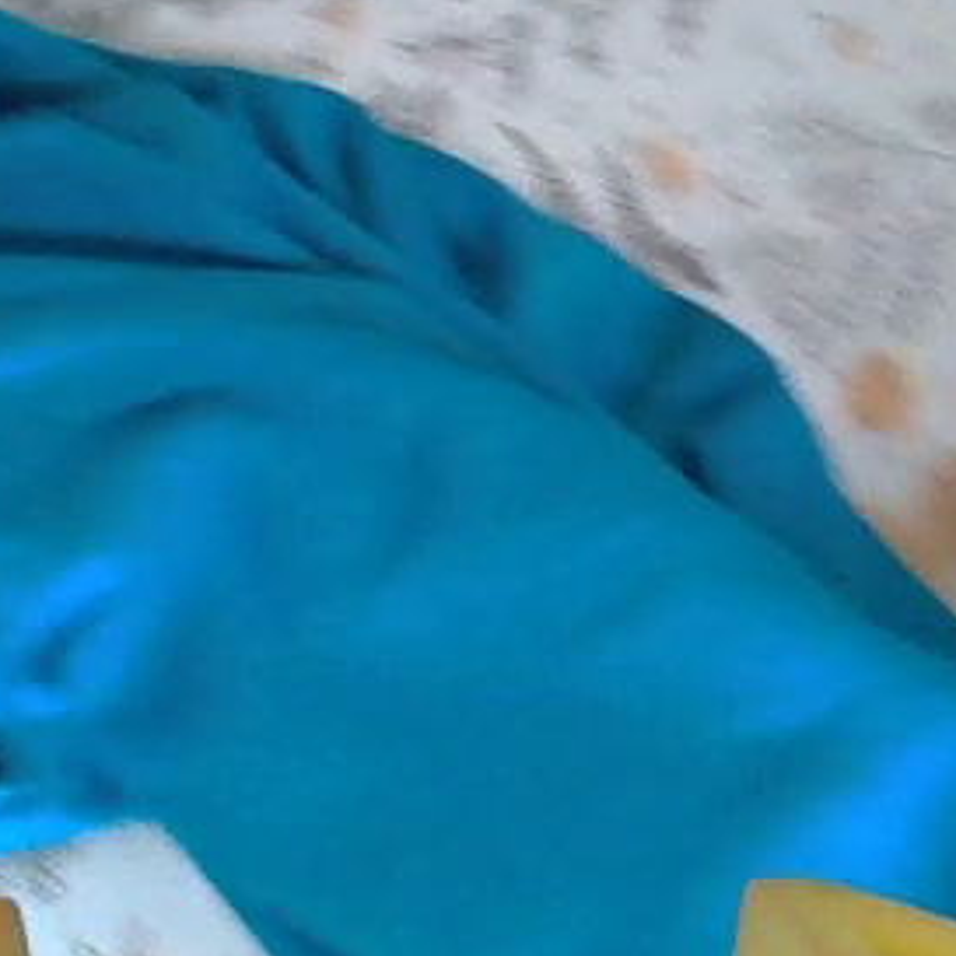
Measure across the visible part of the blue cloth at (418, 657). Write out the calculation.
Physical size ≈ 16.8 cm
Edge pixels: (257, 929), (642, 282)
Apparent size = √((642 - 257)² + (929 - 282)²) = 753 px
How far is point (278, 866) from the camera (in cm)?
24.8
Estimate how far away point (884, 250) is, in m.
0.374
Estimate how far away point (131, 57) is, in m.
0.300
